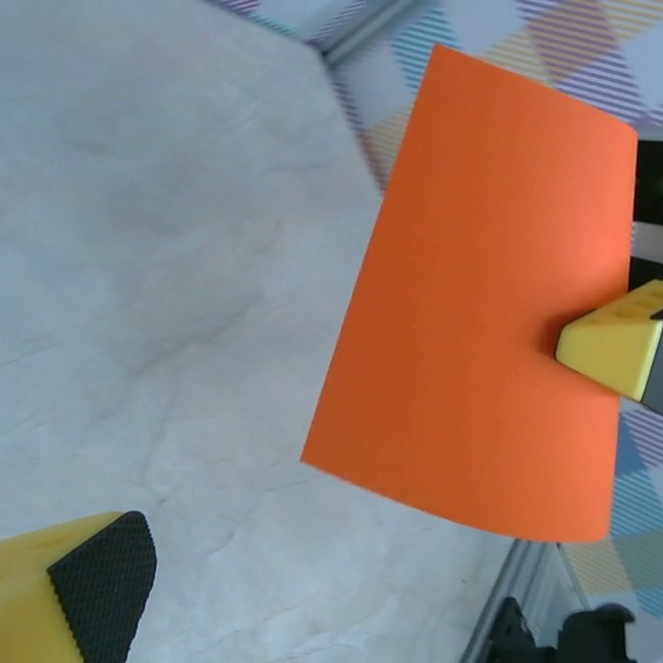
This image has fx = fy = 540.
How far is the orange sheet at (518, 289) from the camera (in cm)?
20.5
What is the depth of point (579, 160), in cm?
19.8
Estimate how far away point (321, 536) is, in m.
0.423
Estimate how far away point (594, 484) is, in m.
0.230
